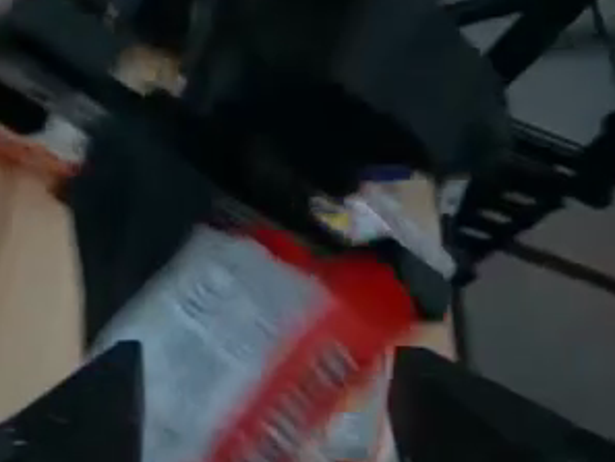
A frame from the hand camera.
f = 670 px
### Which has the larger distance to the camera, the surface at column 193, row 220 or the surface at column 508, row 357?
The surface at column 508, row 357.

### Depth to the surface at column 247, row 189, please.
About 21.9 cm.

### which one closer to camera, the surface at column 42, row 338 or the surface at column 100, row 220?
The surface at column 100, row 220.

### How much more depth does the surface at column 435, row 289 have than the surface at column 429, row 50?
About 7.0 cm.

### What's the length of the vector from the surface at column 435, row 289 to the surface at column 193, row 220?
About 10.5 cm.

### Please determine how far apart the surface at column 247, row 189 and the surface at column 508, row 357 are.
About 205.3 cm.

